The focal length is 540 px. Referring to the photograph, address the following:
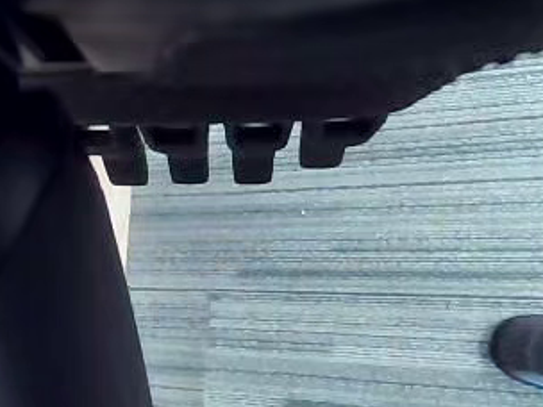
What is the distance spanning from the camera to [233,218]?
65.6 centimetres

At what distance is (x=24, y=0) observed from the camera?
0.048 metres

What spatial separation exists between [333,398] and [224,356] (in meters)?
0.131

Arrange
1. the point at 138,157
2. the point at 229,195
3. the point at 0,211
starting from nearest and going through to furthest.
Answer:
the point at 0,211 → the point at 138,157 → the point at 229,195

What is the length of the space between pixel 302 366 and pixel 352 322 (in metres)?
0.075

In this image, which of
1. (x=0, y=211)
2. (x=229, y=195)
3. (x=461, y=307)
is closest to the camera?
(x=0, y=211)

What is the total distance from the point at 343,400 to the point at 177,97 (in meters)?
0.569

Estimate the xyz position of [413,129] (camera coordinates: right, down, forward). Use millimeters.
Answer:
(154, -80, 633)

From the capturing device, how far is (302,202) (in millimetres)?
642

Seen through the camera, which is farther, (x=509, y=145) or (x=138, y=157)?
(x=509, y=145)

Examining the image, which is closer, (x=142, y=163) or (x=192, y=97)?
(x=192, y=97)

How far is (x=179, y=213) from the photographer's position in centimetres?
67.3

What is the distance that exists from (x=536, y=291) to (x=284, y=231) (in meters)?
0.261

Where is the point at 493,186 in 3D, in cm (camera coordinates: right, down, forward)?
(22.8, -1.5, 60.2)

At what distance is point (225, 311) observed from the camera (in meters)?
0.632

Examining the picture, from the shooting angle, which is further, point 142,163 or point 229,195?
point 229,195

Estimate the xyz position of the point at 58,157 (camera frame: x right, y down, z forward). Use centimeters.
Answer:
(-2.4, -0.5, 6.0)

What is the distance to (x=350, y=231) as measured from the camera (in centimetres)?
62.2

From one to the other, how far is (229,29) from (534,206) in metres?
0.599

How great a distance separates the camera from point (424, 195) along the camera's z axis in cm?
61.4

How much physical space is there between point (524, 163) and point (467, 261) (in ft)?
0.380

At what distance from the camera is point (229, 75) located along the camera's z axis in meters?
0.063

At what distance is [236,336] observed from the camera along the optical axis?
2.041 feet
